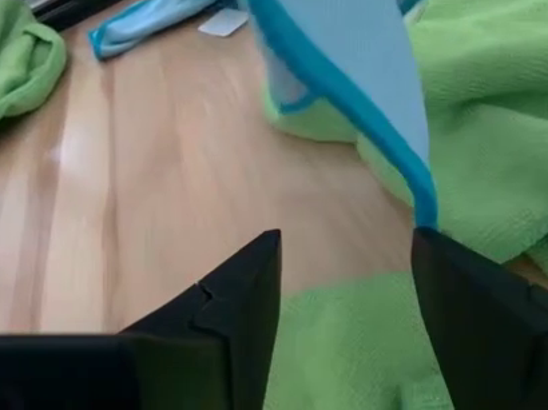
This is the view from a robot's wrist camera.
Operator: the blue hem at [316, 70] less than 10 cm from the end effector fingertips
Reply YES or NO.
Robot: YES
